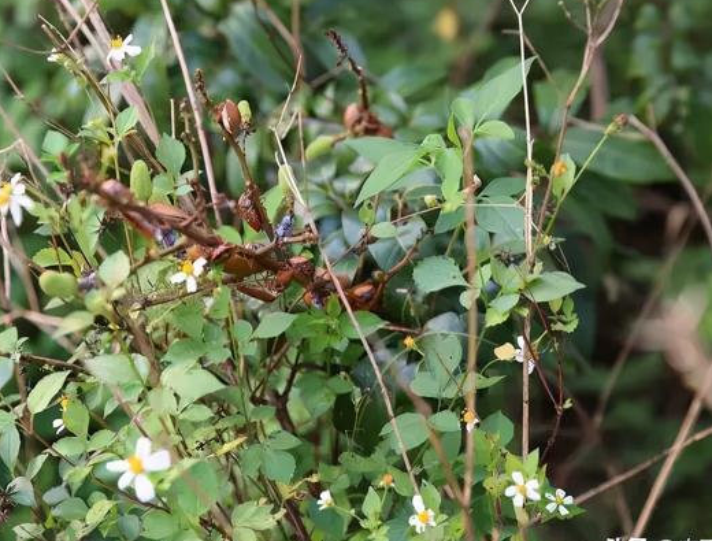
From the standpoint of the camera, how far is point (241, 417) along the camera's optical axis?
85cm

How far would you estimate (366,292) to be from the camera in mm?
947

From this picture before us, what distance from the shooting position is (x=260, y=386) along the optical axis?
921mm

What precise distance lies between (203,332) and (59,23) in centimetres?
79

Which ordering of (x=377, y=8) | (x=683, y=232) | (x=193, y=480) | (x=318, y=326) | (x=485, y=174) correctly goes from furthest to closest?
(x=683, y=232), (x=377, y=8), (x=485, y=174), (x=318, y=326), (x=193, y=480)

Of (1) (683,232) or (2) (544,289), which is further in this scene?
(1) (683,232)

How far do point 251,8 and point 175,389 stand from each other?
0.71 m

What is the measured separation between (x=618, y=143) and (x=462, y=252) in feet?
1.22

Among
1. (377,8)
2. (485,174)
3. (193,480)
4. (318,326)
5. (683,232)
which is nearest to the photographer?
(193,480)

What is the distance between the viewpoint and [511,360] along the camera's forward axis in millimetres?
981

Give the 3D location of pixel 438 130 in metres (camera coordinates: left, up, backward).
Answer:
(-0.09, 0.15, -1.17)

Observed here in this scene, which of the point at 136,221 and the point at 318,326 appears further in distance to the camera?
the point at 318,326

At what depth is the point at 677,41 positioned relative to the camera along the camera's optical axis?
1.60 metres

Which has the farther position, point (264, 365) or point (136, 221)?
point (264, 365)

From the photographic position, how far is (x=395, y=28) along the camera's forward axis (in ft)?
7.51

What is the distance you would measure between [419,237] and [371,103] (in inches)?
12.6

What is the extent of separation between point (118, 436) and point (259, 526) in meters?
0.13

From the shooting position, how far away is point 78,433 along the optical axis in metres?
0.83

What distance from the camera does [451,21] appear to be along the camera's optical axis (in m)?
2.32

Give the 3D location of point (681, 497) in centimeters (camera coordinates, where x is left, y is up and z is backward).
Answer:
(-56, -39, -185)

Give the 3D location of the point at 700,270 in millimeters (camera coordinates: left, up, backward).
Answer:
(-621, 0, -1938)

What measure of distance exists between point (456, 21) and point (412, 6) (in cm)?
11

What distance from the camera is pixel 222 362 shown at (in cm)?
85
